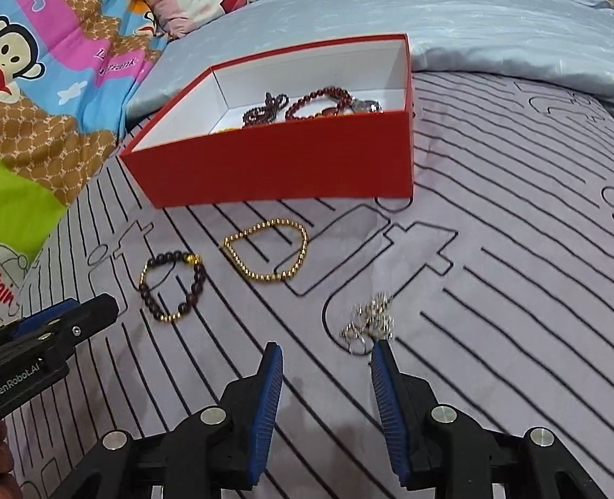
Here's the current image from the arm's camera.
foreground pick, the surface at (x=251, y=423) vs the surface at (x=498, y=382)	the surface at (x=251, y=423)
the surface at (x=92, y=191) ↔ the surface at (x=251, y=423) distance	407 mm
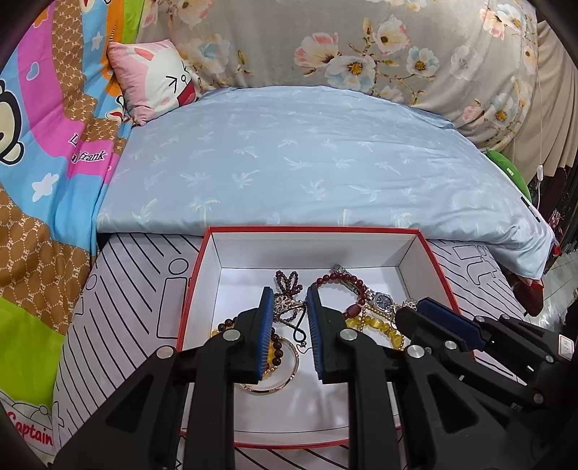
foreground pick, the surface at (x=320, y=261) vs the surface at (x=326, y=51)	the surface at (x=320, y=261)
the surface at (x=326, y=51) ↔ the surface at (x=240, y=285) distance	933 mm
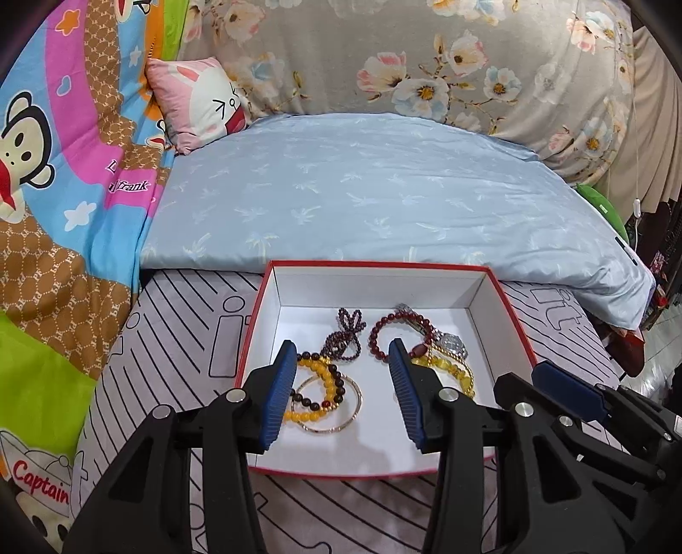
foreground pick, the surface at (x=467, y=179) vs the surface at (x=145, y=191)	the surface at (x=145, y=191)
the surface at (x=145, y=191) ↔ the surface at (x=455, y=397) distance	504 mm
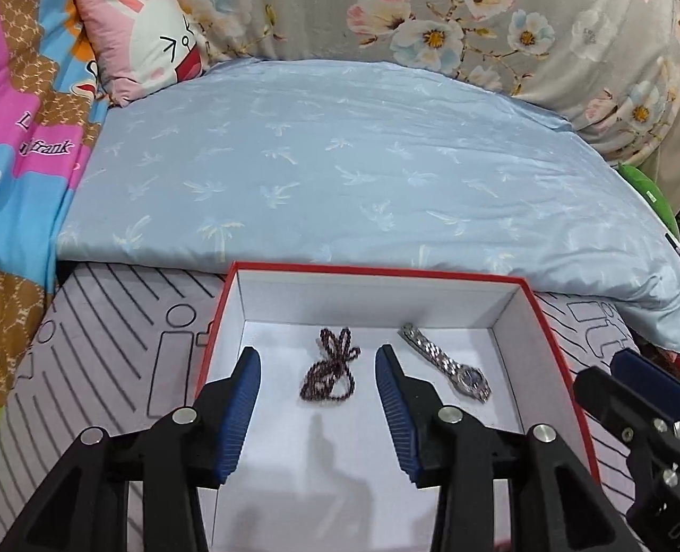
foreground pick, the surface at (x=408, y=529) vs the surface at (x=284, y=288)	the surface at (x=408, y=529)
the surface at (x=327, y=240) ↔ the surface at (x=427, y=357) distance	131 mm
